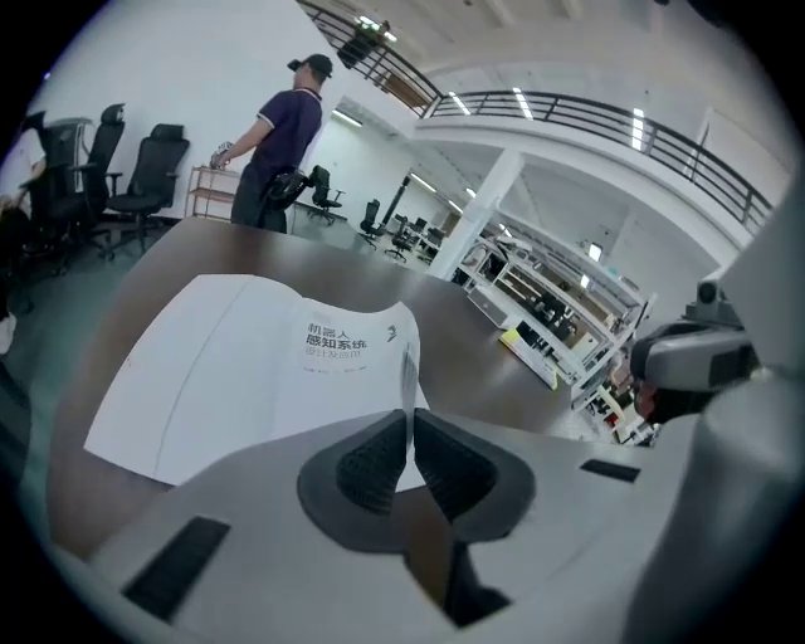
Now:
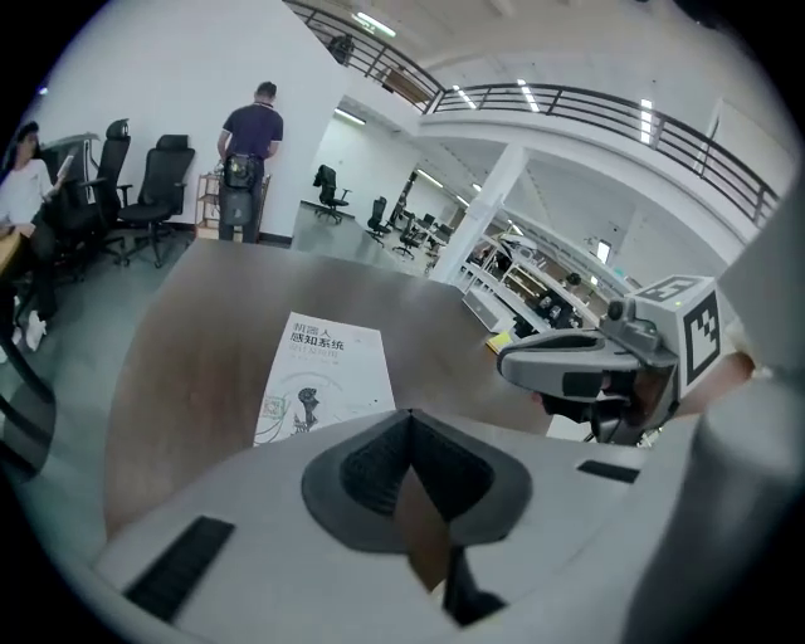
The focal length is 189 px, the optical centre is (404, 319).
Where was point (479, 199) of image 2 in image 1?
[475, 202]
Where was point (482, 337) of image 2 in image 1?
[490, 334]
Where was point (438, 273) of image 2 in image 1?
[434, 273]
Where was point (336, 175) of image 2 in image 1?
[330, 176]
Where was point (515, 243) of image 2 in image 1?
[511, 245]
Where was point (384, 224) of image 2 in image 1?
[376, 227]
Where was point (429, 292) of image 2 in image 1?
[431, 287]
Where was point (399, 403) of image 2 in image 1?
[434, 402]
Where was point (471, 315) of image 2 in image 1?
[477, 311]
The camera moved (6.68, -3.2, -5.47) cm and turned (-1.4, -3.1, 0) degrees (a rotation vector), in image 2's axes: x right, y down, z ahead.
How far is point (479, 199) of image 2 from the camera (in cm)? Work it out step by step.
Same point in image 1: (475, 202)
Lens distortion: too large to triangulate
Depth: about 210.8 cm
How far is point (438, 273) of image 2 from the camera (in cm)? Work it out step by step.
Same point in image 1: (434, 273)
Lens distortion: small
With the camera's turn undone = (434, 273) rotated by (1.4, 3.1, 0) degrees = (445, 268)
Shift in x = 445 - 438 = 7 px, too small to triangulate
Depth: about 268.6 cm
